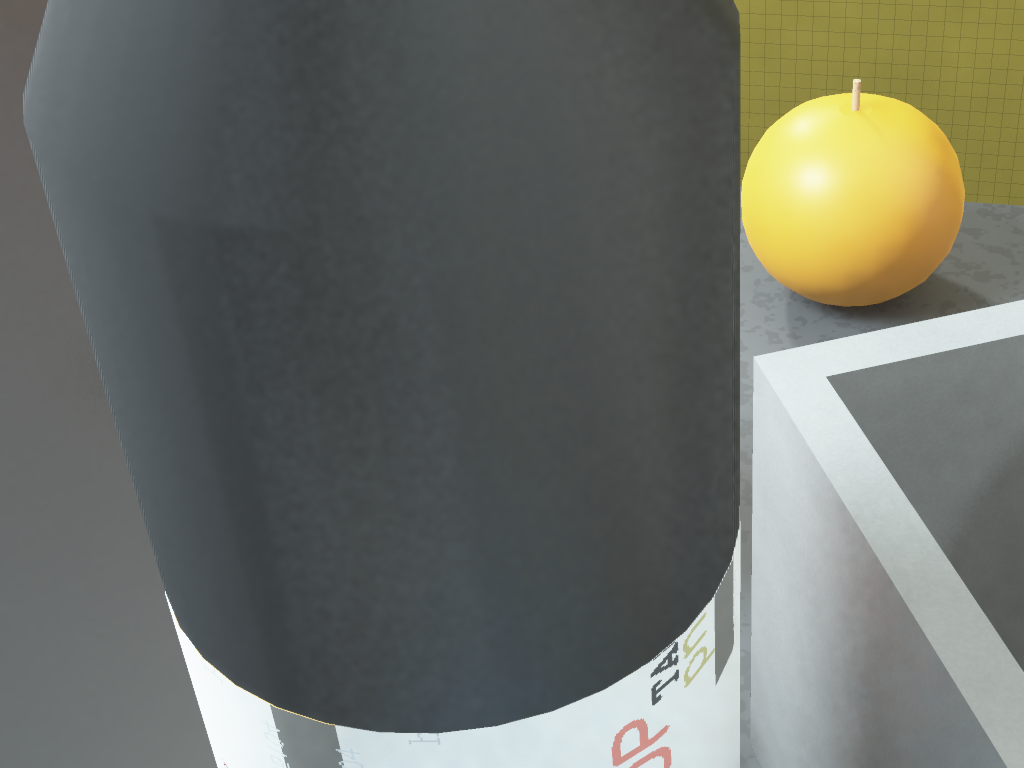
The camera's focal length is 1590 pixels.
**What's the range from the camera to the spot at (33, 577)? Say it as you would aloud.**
one hundred forty-five centimetres

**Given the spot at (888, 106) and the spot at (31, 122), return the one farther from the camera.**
the spot at (888, 106)

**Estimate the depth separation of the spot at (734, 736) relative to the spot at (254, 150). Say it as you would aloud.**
nine centimetres

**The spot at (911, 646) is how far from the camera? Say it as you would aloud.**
twenty-seven centimetres

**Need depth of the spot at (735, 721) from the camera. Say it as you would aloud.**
twenty-five centimetres

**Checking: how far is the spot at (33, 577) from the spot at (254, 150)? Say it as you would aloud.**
one hundred thirty-seven centimetres

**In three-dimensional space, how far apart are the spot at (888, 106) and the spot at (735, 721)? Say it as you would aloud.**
thirty-one centimetres

